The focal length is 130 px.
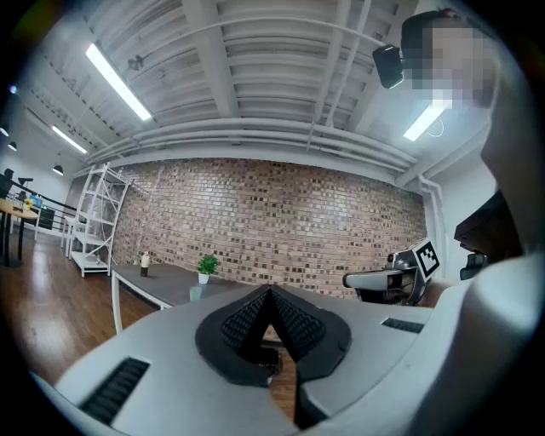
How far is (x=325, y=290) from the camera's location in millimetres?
1291

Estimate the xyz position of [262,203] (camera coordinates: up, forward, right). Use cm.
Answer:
(16.9, 155.6, -11.0)

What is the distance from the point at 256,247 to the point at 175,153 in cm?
212.1

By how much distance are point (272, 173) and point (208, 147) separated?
3.850ft

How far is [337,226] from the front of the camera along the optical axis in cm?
147.6

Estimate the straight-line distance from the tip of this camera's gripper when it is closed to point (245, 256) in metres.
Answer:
1.38

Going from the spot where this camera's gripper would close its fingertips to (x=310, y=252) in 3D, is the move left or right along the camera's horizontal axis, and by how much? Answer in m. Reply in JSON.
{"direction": "right", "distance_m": 0.434}

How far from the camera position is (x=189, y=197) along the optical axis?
5.210 ft

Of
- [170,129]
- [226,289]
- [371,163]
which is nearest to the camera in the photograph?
[226,289]

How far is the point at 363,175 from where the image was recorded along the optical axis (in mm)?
1653

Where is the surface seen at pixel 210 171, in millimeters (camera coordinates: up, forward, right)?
(650, 1683, -872)

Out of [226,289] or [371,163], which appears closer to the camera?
[226,289]

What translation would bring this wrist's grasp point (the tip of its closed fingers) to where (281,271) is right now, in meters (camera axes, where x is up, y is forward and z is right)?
(-0.551, 1.247, 0.100)

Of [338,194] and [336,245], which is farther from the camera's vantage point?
[338,194]

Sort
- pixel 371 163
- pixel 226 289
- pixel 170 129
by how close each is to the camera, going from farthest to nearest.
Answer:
pixel 371 163 > pixel 170 129 > pixel 226 289

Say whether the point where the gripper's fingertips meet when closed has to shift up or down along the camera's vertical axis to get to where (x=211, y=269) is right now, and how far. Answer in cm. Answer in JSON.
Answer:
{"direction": "down", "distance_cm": 43.7}

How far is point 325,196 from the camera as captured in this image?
157.6cm

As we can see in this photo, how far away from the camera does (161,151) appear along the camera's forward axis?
184.0 centimetres

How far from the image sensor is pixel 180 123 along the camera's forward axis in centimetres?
129.7

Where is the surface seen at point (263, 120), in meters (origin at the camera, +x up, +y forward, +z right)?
(1.103, 1.263, -0.093)

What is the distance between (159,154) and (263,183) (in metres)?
2.15

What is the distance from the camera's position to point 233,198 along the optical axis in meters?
1.57

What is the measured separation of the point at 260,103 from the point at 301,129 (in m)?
0.68

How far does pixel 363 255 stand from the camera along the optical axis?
4.535 ft

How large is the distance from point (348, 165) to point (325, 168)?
40.2 centimetres

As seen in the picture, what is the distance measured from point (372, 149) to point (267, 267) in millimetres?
2040

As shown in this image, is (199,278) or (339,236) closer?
(199,278)
